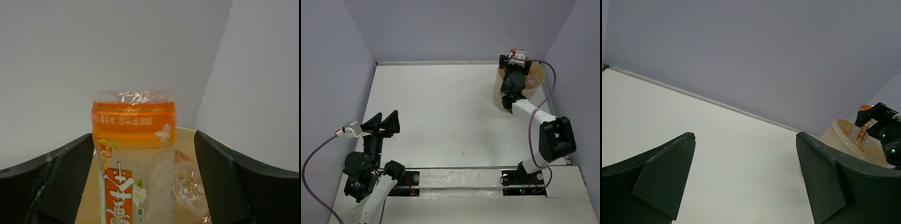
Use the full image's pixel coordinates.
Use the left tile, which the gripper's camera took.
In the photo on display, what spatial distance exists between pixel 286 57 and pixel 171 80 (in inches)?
9.88

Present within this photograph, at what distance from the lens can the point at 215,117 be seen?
57.4 cm

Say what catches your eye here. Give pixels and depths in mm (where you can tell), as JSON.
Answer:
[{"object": "clear bottle", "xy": [189, 184]}, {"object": "orange-labelled plastic bottle", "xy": [134, 158], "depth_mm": 118}]

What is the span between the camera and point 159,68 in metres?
0.46

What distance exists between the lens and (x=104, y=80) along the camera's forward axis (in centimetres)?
42.2

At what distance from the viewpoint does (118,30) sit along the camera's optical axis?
370 millimetres

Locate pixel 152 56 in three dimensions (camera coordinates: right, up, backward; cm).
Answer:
(0.4, 13.2, -43.0)

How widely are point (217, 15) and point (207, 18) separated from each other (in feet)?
0.09

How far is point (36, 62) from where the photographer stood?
0.35 metres

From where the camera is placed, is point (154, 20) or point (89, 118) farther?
point (89, 118)

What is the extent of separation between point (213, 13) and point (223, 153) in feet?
1.38

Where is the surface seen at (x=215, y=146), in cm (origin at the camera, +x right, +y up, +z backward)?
(3.9, -2.0, -11.0)

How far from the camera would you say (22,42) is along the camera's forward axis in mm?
326

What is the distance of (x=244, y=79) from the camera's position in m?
0.45

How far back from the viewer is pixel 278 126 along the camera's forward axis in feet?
1.27

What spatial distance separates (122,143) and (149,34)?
1.115 ft

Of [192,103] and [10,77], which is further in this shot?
[192,103]

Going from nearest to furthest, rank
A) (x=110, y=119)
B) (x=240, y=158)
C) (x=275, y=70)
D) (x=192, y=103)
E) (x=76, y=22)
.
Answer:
(x=240, y=158), (x=110, y=119), (x=76, y=22), (x=275, y=70), (x=192, y=103)
